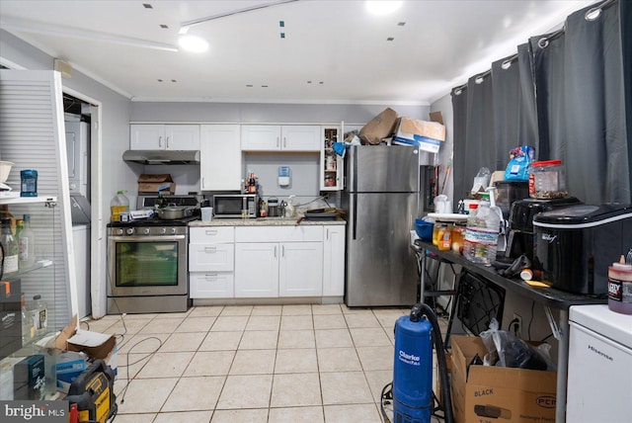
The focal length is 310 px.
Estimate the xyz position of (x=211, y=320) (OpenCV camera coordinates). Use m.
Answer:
(-1.07, 1.12, 3.15)

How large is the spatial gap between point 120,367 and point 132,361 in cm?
9

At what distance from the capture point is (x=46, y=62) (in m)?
2.55

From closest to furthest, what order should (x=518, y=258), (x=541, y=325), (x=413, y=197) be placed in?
(x=518, y=258) < (x=541, y=325) < (x=413, y=197)

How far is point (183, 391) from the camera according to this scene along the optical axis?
2.01 meters

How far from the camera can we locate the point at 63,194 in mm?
2078

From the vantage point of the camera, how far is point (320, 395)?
198cm

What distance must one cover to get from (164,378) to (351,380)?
1.32 meters

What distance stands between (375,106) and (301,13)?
6.90ft

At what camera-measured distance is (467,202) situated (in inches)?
81.9

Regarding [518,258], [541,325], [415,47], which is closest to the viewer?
[518,258]

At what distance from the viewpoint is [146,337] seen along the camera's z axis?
2.78 metres

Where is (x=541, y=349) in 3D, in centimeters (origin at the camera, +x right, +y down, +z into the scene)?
(117, 71, 158)

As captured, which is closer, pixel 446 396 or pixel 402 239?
pixel 446 396

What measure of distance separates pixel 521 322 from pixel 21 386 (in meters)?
3.14

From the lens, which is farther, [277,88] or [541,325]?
[277,88]

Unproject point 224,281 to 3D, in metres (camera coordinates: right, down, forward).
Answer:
(-1.03, 0.79, 3.46)

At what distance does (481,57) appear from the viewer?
2623 millimetres

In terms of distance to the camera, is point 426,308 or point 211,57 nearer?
point 426,308

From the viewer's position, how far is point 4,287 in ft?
5.32

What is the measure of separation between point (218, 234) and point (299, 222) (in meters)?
0.91

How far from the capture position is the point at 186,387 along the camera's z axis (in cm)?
205

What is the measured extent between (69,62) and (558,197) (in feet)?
12.7
